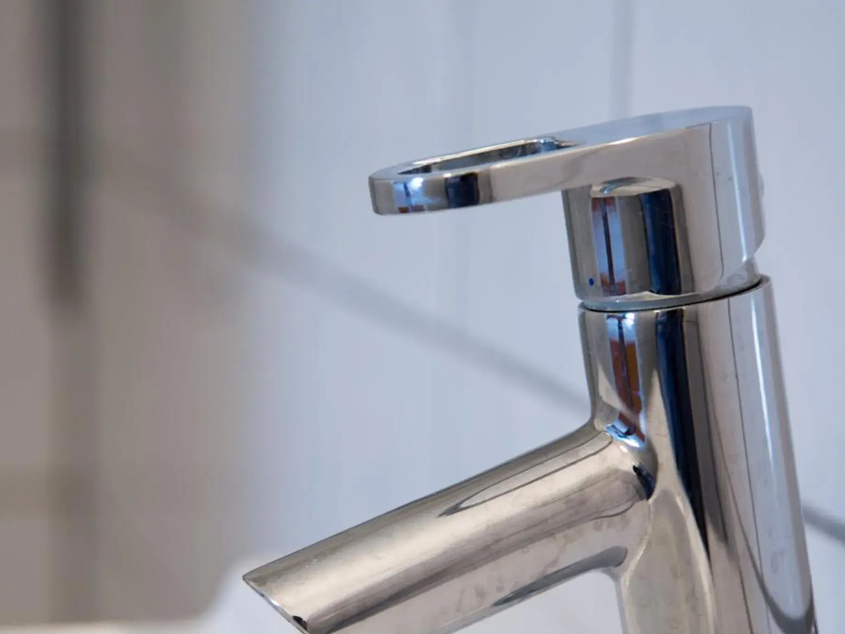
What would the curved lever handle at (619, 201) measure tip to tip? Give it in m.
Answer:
Looks like 0.085 m.
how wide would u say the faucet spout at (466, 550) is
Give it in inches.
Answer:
My estimate is 1.2 in.
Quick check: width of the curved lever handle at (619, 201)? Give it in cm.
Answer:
My estimate is 4.0 cm.
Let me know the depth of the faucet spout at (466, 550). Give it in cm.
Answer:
Its depth is about 53.1 cm.
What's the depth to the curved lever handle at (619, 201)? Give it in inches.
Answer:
20.5 in or so.
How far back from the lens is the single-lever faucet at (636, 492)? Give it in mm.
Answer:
545 mm from the camera.
